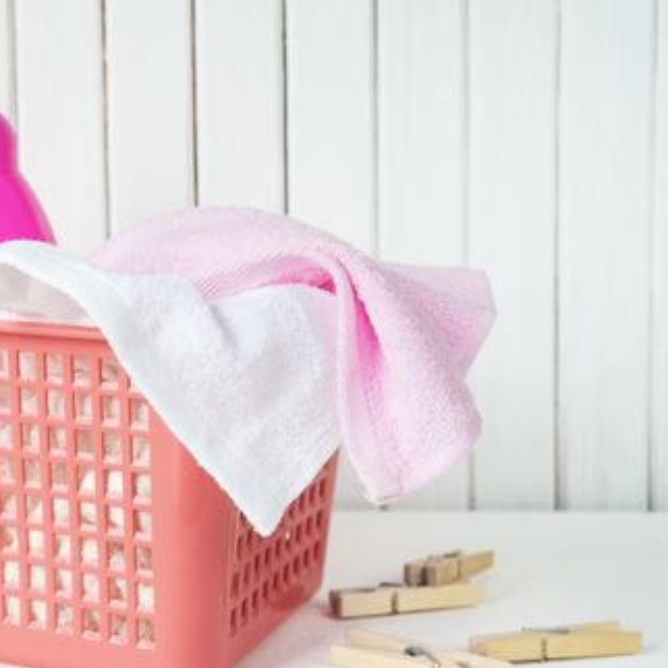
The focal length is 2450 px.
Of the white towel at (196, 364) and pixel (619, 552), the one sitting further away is pixel (619, 552).
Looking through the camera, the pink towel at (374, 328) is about 98.3 centimetres away.
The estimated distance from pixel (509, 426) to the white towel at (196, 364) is 37.3 centimetres.
